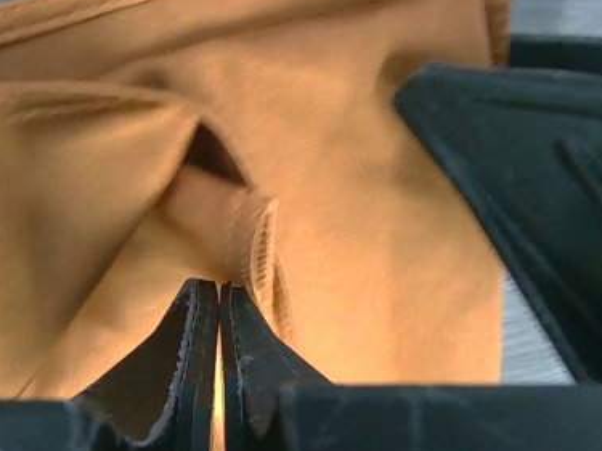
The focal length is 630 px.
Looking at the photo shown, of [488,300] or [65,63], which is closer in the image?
[65,63]

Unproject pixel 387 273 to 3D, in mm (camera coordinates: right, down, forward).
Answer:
(24, 13, 181)

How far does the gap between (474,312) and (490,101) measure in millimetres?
85

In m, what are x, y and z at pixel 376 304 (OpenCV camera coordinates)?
(0.021, 0.022, 0.184)

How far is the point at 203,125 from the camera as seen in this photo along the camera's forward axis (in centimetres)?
13.1

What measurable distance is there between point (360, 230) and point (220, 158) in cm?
5.3

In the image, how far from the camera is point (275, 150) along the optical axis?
0.150 meters

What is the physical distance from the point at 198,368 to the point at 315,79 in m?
0.081

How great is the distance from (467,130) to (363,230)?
0.045 meters

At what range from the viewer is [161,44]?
0.135 meters

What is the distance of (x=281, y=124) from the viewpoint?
0.488ft

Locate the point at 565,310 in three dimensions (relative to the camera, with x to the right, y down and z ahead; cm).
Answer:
(5.5, 1.8, 13.7)

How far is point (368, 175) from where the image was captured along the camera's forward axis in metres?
0.167

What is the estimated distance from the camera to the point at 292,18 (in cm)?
14.8

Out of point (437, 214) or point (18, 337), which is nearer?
point (18, 337)

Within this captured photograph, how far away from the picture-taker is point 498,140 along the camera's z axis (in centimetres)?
13.4

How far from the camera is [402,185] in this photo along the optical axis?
0.172m

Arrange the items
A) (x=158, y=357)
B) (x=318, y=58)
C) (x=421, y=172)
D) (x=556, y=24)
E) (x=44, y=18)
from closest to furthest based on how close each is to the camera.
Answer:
(x=158, y=357), (x=44, y=18), (x=318, y=58), (x=421, y=172), (x=556, y=24)

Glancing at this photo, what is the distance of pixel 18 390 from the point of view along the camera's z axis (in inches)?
5.24

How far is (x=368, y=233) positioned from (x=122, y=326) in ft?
0.231

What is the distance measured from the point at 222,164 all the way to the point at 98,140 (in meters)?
0.027

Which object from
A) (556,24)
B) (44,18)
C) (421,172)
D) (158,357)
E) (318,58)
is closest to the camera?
(158,357)

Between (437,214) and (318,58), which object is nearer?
(318,58)
